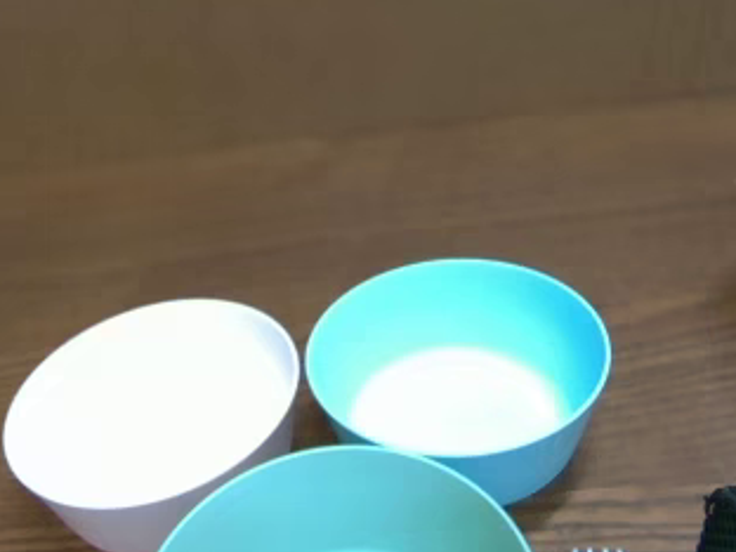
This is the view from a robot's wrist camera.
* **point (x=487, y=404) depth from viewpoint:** 14 in.
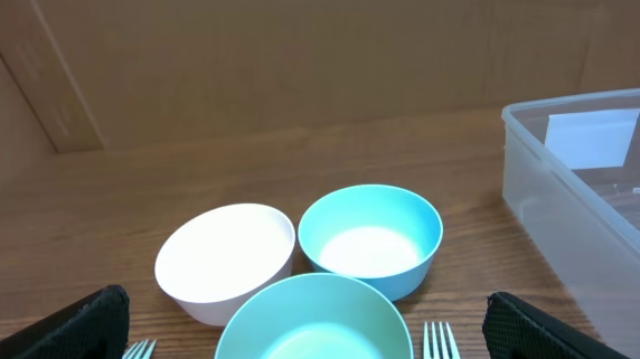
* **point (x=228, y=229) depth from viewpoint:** 15 in.
